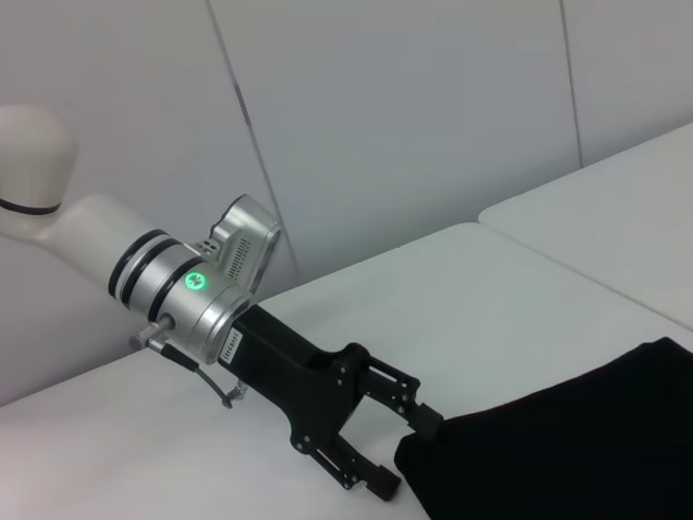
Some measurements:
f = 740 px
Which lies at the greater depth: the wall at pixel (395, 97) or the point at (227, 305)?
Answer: wall at pixel (395, 97)
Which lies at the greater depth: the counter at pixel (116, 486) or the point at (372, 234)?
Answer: point at (372, 234)
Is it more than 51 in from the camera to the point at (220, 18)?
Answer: No.
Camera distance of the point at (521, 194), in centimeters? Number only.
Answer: 96.7
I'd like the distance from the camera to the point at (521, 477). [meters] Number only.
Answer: 0.479
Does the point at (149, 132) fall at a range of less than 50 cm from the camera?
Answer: No.
